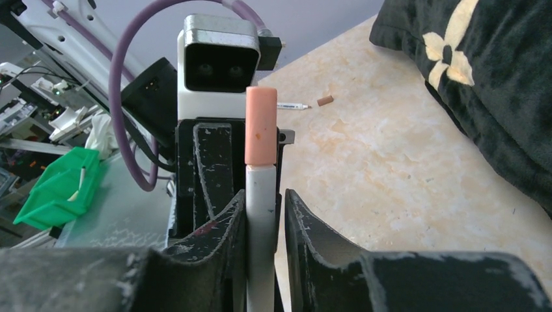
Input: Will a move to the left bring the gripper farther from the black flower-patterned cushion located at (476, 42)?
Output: yes
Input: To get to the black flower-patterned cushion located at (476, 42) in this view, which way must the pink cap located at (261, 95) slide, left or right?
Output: right
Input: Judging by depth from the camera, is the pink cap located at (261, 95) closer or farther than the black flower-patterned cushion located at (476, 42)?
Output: closer
